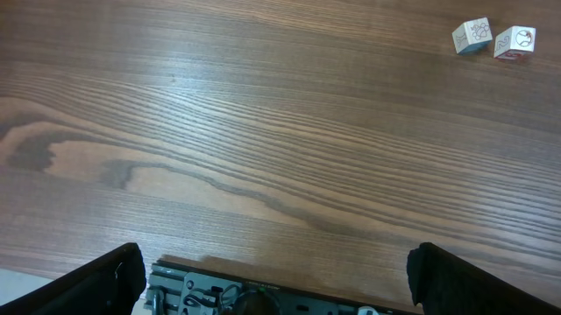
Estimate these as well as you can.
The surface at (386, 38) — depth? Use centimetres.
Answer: 39 cm
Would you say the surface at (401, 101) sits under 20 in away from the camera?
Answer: yes
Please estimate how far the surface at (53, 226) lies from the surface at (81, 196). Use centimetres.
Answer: 6 cm
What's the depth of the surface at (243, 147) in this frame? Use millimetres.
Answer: 392 mm
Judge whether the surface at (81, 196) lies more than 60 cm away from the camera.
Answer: no
